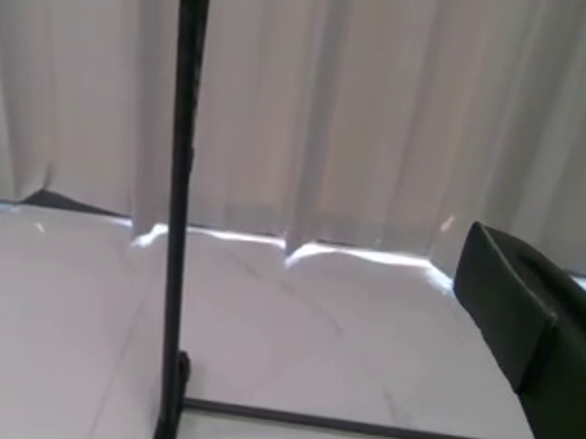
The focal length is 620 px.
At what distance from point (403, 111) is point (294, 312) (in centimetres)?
51.8

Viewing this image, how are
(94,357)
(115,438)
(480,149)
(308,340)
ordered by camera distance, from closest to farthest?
(115,438), (94,357), (308,340), (480,149)

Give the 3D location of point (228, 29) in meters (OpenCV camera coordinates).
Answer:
(-0.145, -0.412, 1.377)

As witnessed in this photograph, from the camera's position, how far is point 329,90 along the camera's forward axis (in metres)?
1.456

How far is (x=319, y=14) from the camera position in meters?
1.365

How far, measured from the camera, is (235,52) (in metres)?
1.403

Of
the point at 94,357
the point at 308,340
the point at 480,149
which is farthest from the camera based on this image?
the point at 480,149

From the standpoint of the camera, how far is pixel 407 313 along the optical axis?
4.759 ft

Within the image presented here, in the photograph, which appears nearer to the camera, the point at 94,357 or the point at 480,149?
the point at 94,357

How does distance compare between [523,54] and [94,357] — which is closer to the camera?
[94,357]

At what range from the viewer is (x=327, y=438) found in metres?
1.075

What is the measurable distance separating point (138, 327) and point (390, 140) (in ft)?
2.392

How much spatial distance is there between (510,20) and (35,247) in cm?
114.7

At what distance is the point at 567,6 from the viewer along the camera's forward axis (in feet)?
4.562

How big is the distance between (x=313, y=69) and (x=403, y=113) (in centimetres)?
23.6

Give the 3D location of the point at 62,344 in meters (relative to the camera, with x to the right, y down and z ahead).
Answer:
(-0.448, 0.245, 1.143)

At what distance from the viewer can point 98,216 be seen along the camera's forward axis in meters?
1.545

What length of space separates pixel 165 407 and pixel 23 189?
34.16 inches

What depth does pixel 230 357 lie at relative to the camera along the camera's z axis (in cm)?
121.6

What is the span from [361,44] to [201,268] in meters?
0.611

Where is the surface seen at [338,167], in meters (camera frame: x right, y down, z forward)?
(0.103, -0.124, 1.564)

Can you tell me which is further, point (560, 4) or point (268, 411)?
point (560, 4)

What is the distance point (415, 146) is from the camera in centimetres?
153.8
